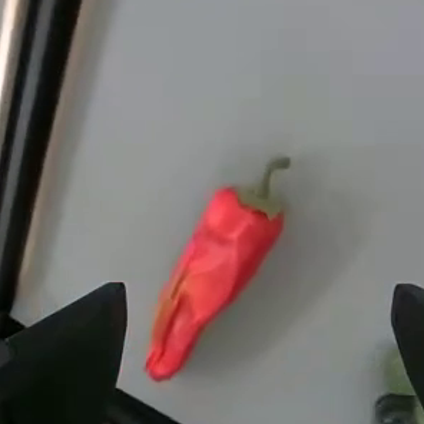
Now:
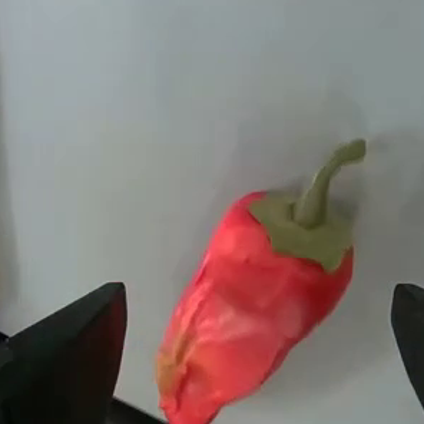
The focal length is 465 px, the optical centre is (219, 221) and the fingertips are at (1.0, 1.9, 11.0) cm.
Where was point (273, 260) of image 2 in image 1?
[239, 210]
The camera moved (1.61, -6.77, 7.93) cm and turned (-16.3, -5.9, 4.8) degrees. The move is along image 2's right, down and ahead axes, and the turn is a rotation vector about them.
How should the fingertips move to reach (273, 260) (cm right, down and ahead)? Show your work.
In image 1: (239, 210)
Lens distortion: small
Without the rotation = (239, 210) rotated by (16.3, 5.9, -4.8) degrees = (283, 68)
Shift in y = 68 - 260 = -192 px
Pixels from centre = 68 - 221 = -153 px
Depth = (focal length * move down - pixels from centre * move ahead) / shift = (465 * (-6.77) - (-153) * 7.93) / (-192) = (-3148.05 - (-1213.29)) / (-192) = -1934.76 / (-192) = 10.1 cm
Right of the camera = (x - centre x) * depth / focal length = (273 - 219) * 10.1 / 465 = 1.2 cm
Down from the camera = (y - centre y) * depth / focal length = (260 - 221) * 10.1 / 465 = 0.8 cm
From the fingertips = (right, down, depth) - fingertips = (1.2, 0.8, 10.1) - (1.0, 1.9, 11.0) = (0.2, -1.1, -0.9) cm
Would closing now pinch that exact spot? maybe
